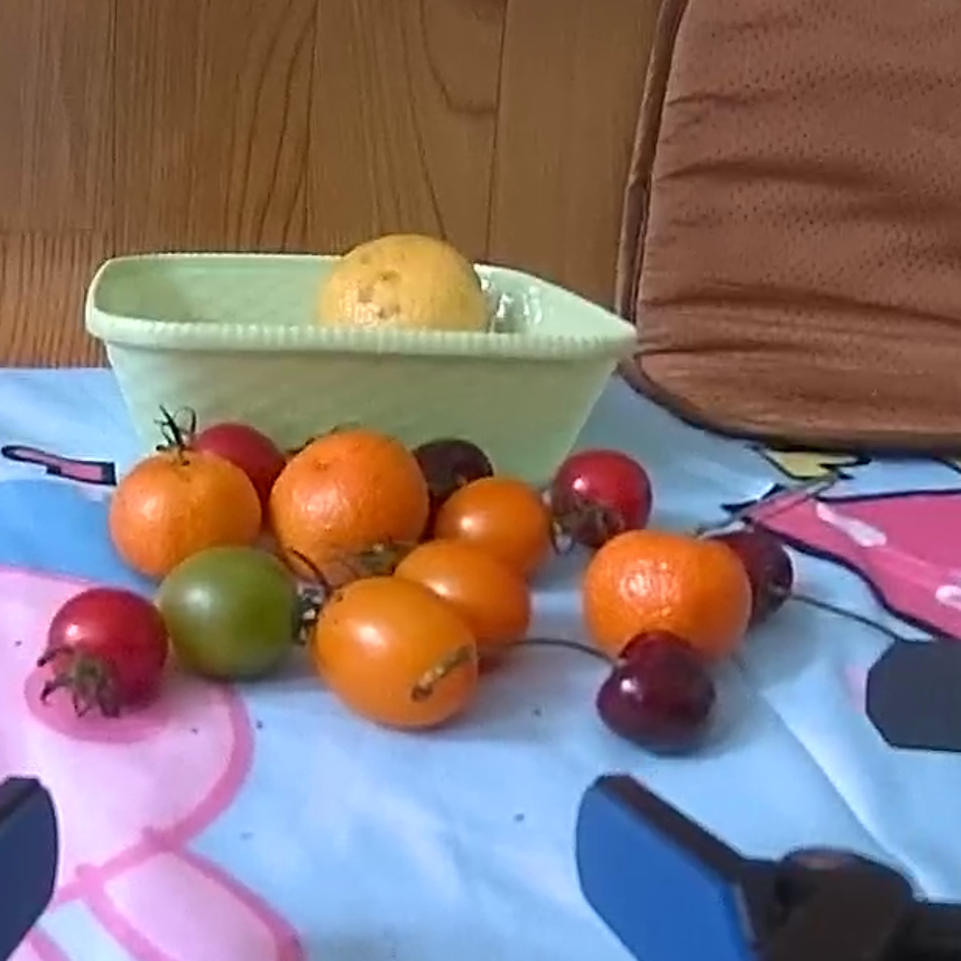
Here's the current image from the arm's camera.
Moving the yellow lemon toward the brown cushion at x=897, y=200: is that a move to the left or to the right in this view? -> right
right or left: where does the green tomato at x=223, y=600 have to go to get to the brown cushion at x=897, y=200? -> right
Based on the photo, is the green tomato at x=223, y=600 too wide to grip with fingers that open to 5.8 cm? (Y/N) -> N
Measured from the yellow lemon, is the green tomato at x=223, y=600 up or down in the camera frame? -> down
